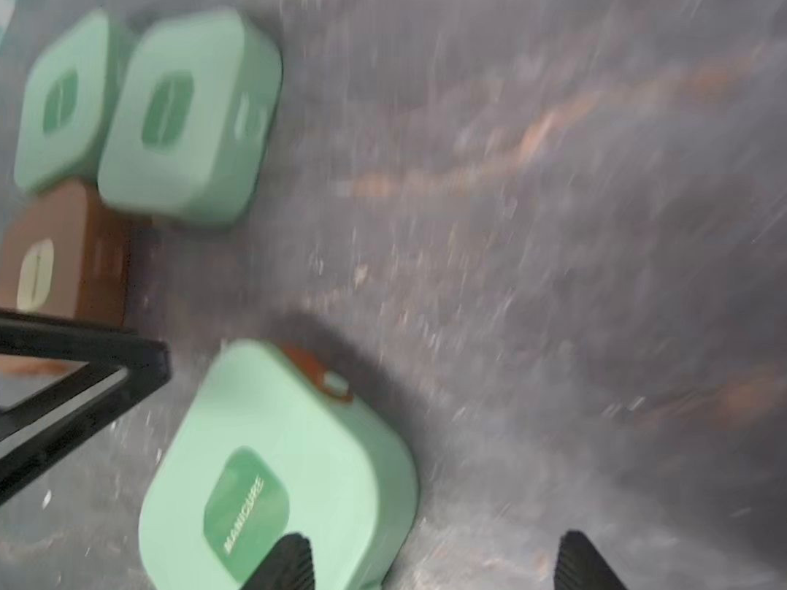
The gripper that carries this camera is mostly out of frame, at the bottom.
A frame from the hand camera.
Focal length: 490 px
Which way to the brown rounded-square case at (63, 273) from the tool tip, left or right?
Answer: Left
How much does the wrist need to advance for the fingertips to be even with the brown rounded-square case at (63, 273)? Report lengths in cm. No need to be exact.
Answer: Approximately 20 cm
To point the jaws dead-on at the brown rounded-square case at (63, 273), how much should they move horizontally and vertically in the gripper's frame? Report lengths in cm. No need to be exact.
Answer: 22 cm to the left, 3 cm down
